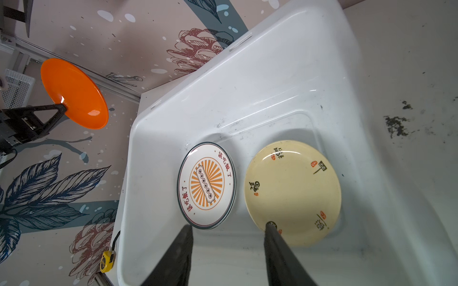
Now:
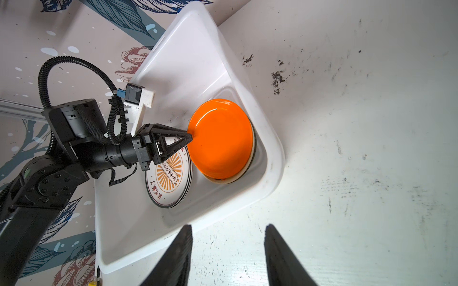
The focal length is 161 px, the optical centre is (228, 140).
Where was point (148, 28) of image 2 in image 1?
[219, 8]
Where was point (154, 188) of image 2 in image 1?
[184, 195]
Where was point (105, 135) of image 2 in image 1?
moved
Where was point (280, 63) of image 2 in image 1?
[406, 106]
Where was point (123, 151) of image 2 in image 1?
moved
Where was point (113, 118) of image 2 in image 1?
moved
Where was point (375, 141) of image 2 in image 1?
out of view
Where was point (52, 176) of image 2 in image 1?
moved
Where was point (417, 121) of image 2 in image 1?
out of view
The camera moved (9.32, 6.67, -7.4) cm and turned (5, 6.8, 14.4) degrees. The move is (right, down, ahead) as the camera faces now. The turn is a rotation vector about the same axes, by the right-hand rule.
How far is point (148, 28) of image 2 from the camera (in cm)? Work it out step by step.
Match in image 1: (219, 8)
Lens distortion: small, but non-square pixels can throw off triangulation
Depth ≈ 43.2 cm
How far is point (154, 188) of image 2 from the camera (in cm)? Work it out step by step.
Match in image 1: (184, 195)
Lens distortion: small
Corrected for the turn = (184, 195) rotated by (-5, -6.8, -14.4) degrees = (179, 226)
Shift in y = 226 − 188 = 38 px
Pixels from centre = 226 − 140 = 86 px
Depth = (focal length × move down − pixels from centre × move ahead) ÷ shift = (161 × 6.67 − 86 × (-7.4)) ÷ 38 = (1073.87 − (-636.4)) ÷ 38 = 1710.27 ÷ 38 = 45.0 cm
